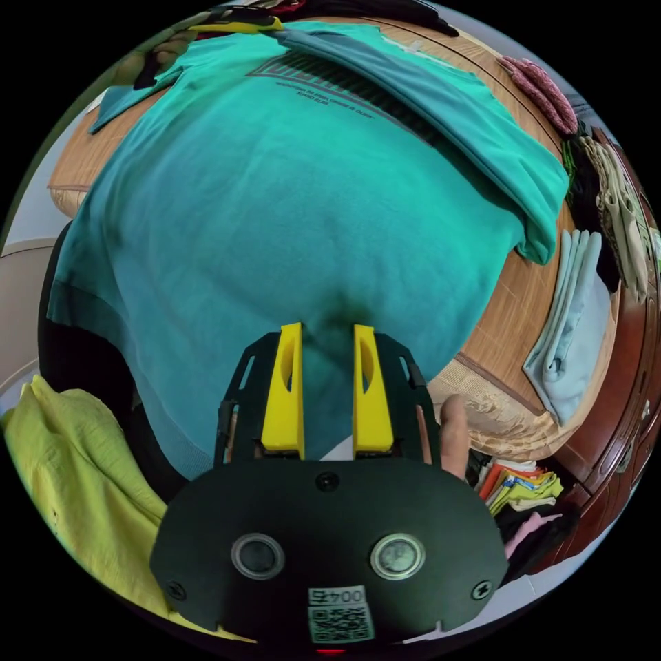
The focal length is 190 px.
Query: I want to know how far the surface at 169,282 is from the camera. Measure in cm.
Result: That's 20 cm.
Query: Guess how far the surface at 198,190 is from the lens. Measure in cm.
Result: Roughly 17 cm.
Query: Need depth of the surface at 366,228 from the camera. Measure in cm.
Result: 20 cm, roughly.
Query: Okay, the surface at 460,306 versus the surface at 386,182: which one's closer to the camera?
Result: Should be the surface at 386,182.
